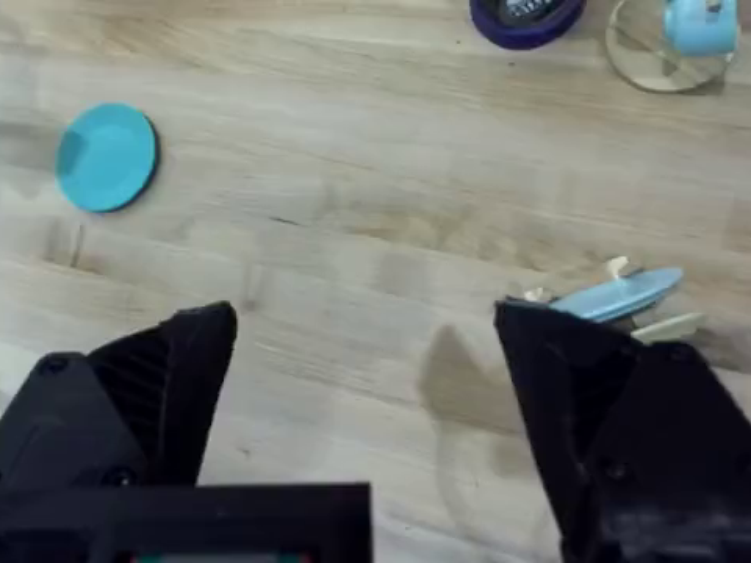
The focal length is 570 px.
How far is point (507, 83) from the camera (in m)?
0.506
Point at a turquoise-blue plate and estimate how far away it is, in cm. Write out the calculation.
Pixel: (107, 155)
Edges: (67, 197), (146, 118)
Size in pixels = √((146 − 67)² + (197 − 118)²) = 112 px
Real size ≈ 11.6 cm
Depth = focal length × real size ÷ size in pixels = 570 × 11.6 ÷ 112 = 59.0 cm
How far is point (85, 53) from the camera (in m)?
0.620
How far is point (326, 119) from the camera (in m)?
0.541
